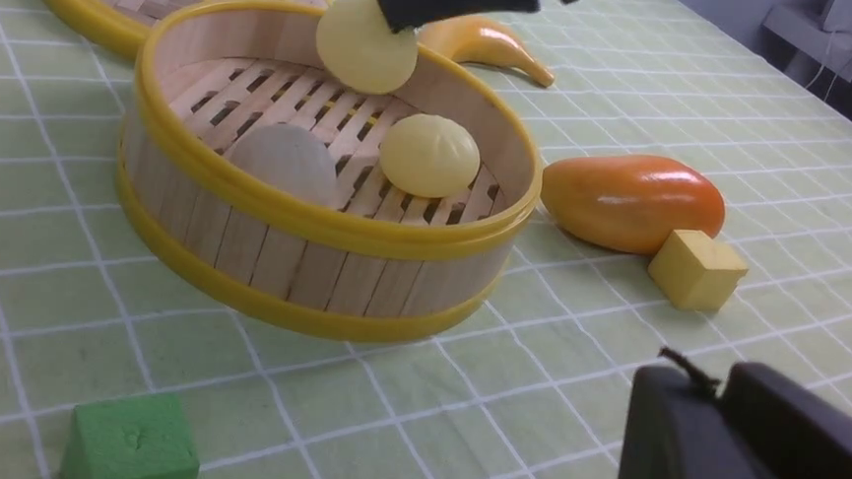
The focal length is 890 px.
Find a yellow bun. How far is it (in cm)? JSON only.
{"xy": [431, 161], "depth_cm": 45.6}
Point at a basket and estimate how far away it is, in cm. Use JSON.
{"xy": [375, 269], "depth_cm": 38.5}
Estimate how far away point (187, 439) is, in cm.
29.2
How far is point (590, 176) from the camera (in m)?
0.527
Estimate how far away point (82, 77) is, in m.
0.515
